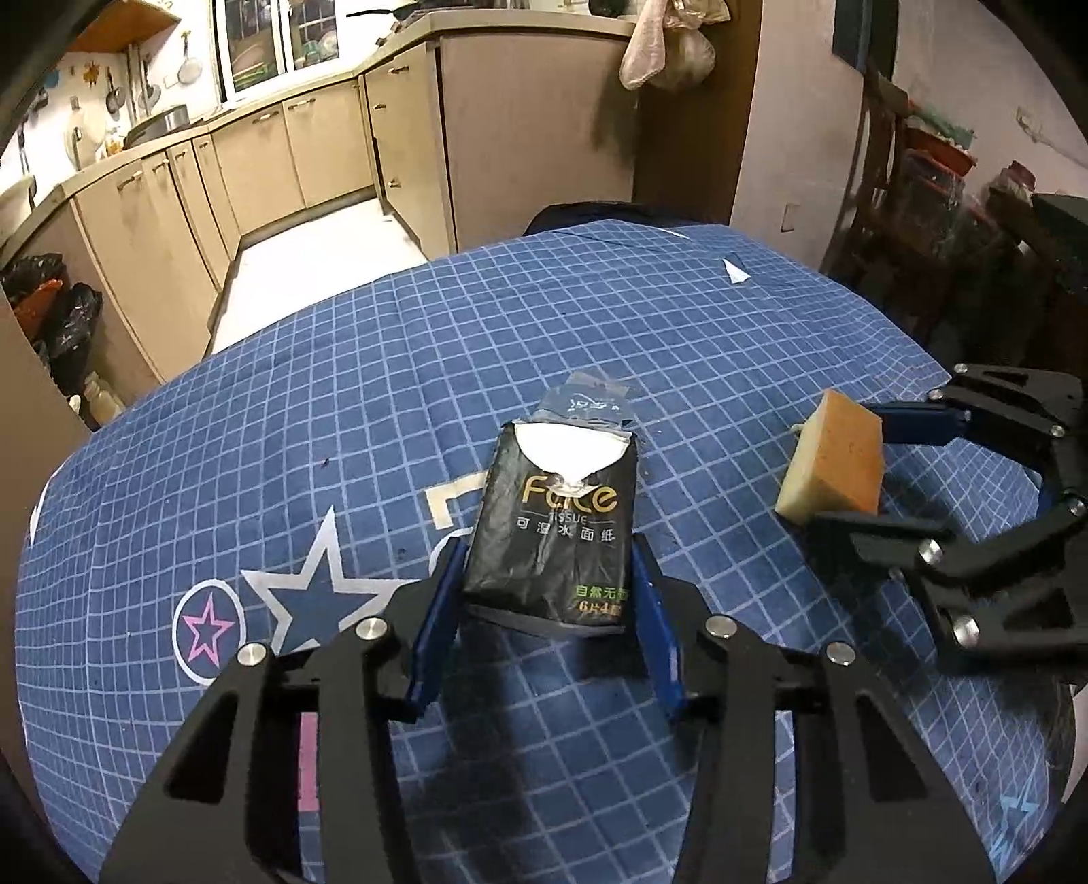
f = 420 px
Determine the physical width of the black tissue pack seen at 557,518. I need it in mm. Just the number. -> 44
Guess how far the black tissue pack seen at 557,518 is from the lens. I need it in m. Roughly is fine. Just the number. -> 0.12
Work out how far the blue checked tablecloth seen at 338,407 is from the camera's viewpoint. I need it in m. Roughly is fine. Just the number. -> 0.17
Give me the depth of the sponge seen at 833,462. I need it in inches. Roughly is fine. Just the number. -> 5
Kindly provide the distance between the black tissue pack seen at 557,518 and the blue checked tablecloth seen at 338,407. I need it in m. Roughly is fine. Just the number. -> 0.11
